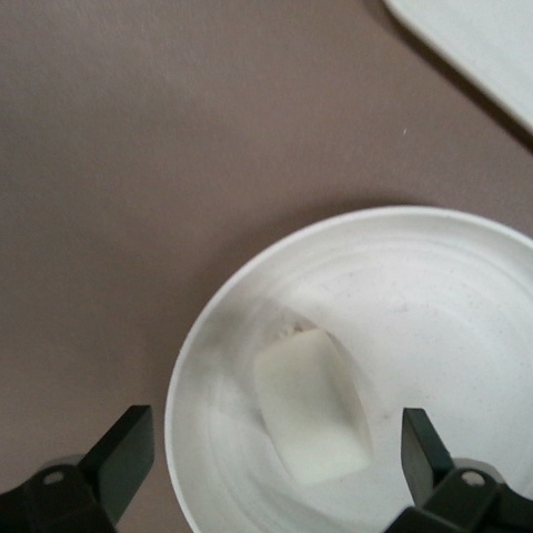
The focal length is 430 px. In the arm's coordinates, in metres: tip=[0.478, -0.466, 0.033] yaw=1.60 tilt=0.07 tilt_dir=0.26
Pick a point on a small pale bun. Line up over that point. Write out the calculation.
Small pale bun: at (312, 406)
Spot straight below the gripper: (277, 434)
Offset right in the image ≈ 0.014 m
Offset up in the image ≈ 0.011 m
Image right, in the arm's axes = (cos(yaw), sin(yaw)) = (cos(1.60), sin(1.60)) = (-0.029, 1.000)
Image up, in the arm's axes = (-sin(yaw), cos(yaw)) = (-1.000, -0.029)
Move = offset right × image right + offset up × image up = 0.014 × (-0.029, 1.000) + 0.011 × (-1.000, -0.029) = (-0.011, 0.014) m
Target = tip + move = (0.478, -0.466) + (-0.011, 0.014) = (0.467, -0.452) m
Length of the move = √((-0.011)² + 0.014²) = 0.018 m
Already lined up (within 0.02 m)? 0.018 < 0.02, so yes
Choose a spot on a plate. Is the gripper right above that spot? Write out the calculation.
Plate: at (480, 333)
Spot straight below the gripper: (277, 434)
Offset right in the image ≈ 0.093 m
Offset up in the image ≈ 0.026 m
Image right, in the arm's axes = (cos(yaw), sin(yaw)) = (cos(1.60), sin(1.60)) = (-0.029, 1.000)
Image up, in the arm's axes = (-sin(yaw), cos(yaw)) = (-1.000, -0.029)
Move = offset right × image right + offset up × image up = 0.093 × (-0.029, 1.000) + 0.026 × (-1.000, -0.029) = (-0.029, 0.092) m
Target = tip + move = (0.478, -0.466) + (-0.029, 0.092) = (0.449, -0.374) m
Length of the move = √((-0.029)² + 0.092²) = 0.096 m
Lined up (within 0.02 m)? 0.096 ≥ 0.02, so no
